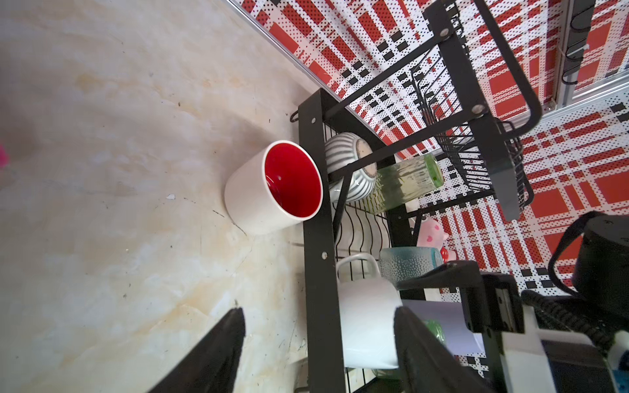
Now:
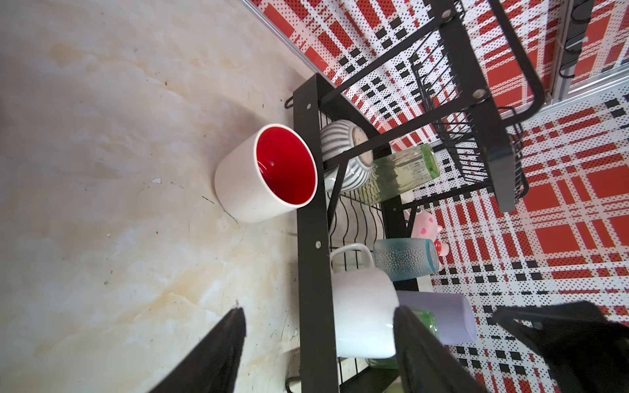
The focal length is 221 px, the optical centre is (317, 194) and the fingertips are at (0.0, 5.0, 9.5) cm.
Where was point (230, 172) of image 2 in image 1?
[239, 186]
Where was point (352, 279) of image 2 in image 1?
[359, 288]
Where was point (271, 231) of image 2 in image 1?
[278, 242]
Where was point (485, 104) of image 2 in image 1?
[484, 119]
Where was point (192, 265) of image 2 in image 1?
[203, 277]
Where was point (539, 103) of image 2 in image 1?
[536, 118]
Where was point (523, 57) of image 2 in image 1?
[518, 73]
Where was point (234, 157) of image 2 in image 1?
[243, 171]
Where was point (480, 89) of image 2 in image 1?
[479, 105]
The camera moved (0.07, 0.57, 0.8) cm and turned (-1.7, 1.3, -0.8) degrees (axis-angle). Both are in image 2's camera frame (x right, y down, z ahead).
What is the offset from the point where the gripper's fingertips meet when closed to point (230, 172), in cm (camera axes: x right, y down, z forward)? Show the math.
Match in image 1: (239, 186)
Lens distortion: small
Without the rotation = (239, 186) rotated by (1.7, -1.3, 0.8) degrees = (233, 178)
Parallax in y = 178 − 172 = 6 px, too small to triangulate
Depth by eye ≈ 21.7 cm
Right of the camera ≈ -8.6 cm
Down from the camera ≈ -2.0 cm
From the fingertips = (right, down, depth) − fingertips = (-8.6, -2.0, 21.7) − (0.0, 5.0, 9.5) = (-8.6, -7.0, 12.2) cm
Between the fingers? no
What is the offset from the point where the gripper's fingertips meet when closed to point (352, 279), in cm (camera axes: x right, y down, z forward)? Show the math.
Match in image 1: (359, 288)
Lens distortion: small
Without the rotation = (359, 288) rotated by (1.7, -1.3, 0.8) degrees = (352, 281)
Parallax in y = 281 − 279 = 2 px, too small to triangulate
Depth by eye ≈ 26.3 cm
Right of the camera ≈ 4.2 cm
Down from the camera ≈ 9.4 cm
From the fingertips = (right, down, depth) − fingertips = (4.2, 9.4, 26.3) − (0.0, 5.0, 9.5) = (4.2, 4.4, 16.8) cm
Between the fingers? no
